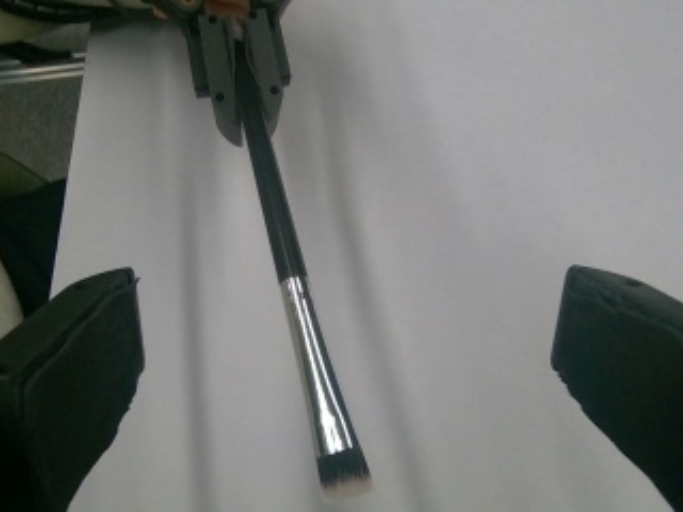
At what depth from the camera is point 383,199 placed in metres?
0.242

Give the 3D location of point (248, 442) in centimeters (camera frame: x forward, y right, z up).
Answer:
(18.9, -3.8, -7.7)

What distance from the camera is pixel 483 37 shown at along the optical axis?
296 millimetres

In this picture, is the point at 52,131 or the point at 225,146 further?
the point at 52,131

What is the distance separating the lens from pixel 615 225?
9.41 inches

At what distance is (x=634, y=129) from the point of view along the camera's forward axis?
10.46 inches

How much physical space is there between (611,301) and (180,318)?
0.179 meters

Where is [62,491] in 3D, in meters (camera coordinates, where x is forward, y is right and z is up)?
(0.064, -0.040, -0.034)

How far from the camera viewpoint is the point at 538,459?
0.624ft

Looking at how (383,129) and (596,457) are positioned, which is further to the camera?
(383,129)

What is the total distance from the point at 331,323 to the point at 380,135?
11.2cm

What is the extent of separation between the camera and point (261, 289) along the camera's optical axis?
0.218 m

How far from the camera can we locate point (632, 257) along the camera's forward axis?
0.759 feet

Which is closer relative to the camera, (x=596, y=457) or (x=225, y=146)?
(x=596, y=457)

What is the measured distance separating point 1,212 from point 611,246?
0.422m

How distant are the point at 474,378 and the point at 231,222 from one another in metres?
0.136

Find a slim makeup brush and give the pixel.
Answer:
(297,310)

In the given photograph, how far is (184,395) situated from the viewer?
0.643ft
